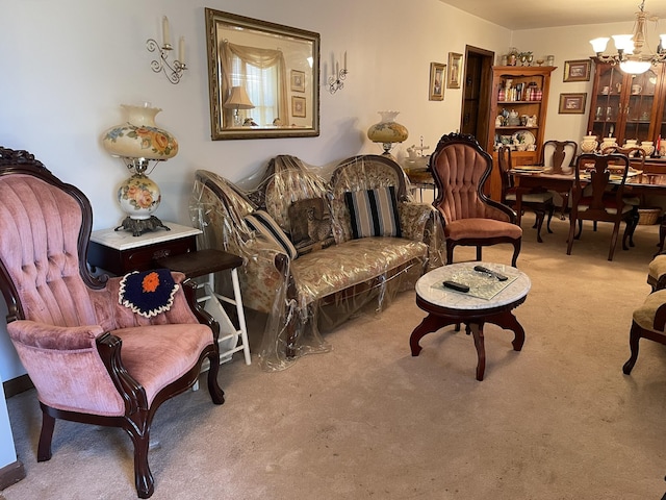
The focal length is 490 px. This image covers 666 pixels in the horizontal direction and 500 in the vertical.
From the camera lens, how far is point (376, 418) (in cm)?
224

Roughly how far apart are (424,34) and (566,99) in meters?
2.92

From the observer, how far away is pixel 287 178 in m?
3.44

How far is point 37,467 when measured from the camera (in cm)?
192

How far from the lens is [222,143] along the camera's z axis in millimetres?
3223

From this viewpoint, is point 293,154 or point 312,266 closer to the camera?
point 312,266

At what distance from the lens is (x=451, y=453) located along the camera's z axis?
6.57 ft

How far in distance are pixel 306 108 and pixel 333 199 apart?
2.39ft

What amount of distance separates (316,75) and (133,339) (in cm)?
256

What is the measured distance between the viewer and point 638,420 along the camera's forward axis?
2.21m

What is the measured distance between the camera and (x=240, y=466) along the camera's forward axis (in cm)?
193

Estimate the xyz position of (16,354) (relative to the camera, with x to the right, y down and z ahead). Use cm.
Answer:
(-157, 52, 243)

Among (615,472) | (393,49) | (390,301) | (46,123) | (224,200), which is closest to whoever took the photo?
(615,472)

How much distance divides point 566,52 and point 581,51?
179 mm

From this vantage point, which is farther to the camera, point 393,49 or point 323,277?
point 393,49

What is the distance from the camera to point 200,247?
3029 millimetres

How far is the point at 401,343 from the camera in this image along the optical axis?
2975 millimetres

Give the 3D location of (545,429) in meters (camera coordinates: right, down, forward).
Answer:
(0.94, 0.79, 2.15)

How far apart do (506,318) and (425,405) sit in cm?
76

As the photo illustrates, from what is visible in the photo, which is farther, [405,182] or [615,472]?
[405,182]

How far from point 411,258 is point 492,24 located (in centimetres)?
430

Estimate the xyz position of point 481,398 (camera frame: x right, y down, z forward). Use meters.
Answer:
(0.72, 0.72, 2.39)

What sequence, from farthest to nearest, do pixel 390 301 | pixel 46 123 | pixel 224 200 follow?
pixel 390 301 > pixel 224 200 > pixel 46 123
